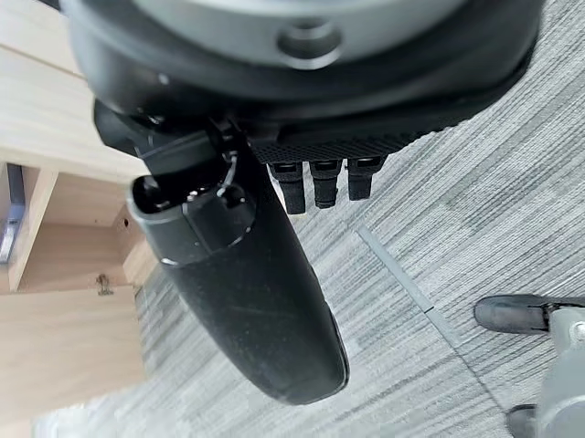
Question: Quick one: depth of the point at <358, 406>?
Answer: 0.659 m

Question: So how far away from us is the point at <95, 328> in this picture?
Answer: 1.069 m

Question: Give me the depth of the point at <425, 328>.
Answer: 0.586 m

Question: Checking: how far is the point at <541, 285> from my camera right now?
Answer: 0.485 m

Question: What's the distance to the point at <575, 33> from the camera position?
Answer: 0.473 m

